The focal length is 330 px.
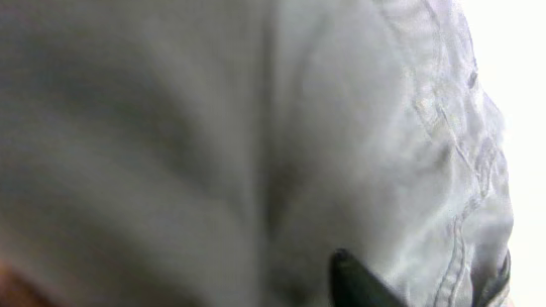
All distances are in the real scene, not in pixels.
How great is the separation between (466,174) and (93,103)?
182 millimetres

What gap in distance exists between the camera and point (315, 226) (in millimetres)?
118

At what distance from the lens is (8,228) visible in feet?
0.222

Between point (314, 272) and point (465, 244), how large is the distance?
0.339 feet

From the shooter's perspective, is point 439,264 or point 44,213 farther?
point 439,264

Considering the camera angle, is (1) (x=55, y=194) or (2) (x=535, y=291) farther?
(2) (x=535, y=291)

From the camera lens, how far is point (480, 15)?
0.216m

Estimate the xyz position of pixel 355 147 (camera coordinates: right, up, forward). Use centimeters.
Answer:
(3.4, 0.2, 13.5)

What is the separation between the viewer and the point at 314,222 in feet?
0.389

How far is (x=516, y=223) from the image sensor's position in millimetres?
280

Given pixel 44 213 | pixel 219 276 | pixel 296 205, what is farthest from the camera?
pixel 296 205

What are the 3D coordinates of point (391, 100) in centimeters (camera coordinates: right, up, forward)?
(5.4, 2.4, 15.0)

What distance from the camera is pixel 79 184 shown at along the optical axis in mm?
75

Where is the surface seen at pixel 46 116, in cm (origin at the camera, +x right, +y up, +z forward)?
(-5.1, 0.8, 7.4)

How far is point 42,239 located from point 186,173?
0.035 m

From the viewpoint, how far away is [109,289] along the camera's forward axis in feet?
0.251

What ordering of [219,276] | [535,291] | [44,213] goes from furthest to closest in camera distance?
[535,291], [219,276], [44,213]

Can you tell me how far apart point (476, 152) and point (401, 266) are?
0.315ft

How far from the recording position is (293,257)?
112 millimetres

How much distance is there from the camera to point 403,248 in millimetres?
140

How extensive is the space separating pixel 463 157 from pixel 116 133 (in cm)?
17.5

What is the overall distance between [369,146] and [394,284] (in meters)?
0.058
